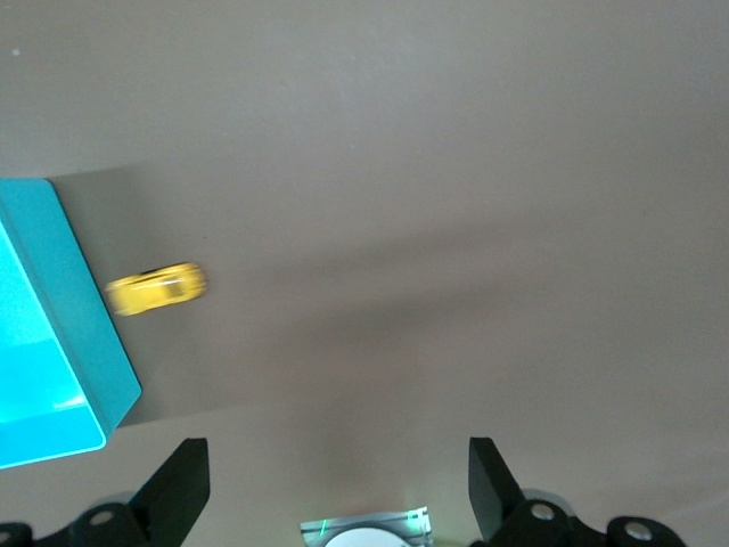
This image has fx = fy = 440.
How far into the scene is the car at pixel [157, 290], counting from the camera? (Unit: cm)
About 54.5cm from the camera.
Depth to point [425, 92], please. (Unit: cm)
Estimated at 47.7cm.
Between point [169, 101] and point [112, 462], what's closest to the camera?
Looks like point [169, 101].
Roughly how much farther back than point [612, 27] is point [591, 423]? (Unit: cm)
Roughly 13.4cm.
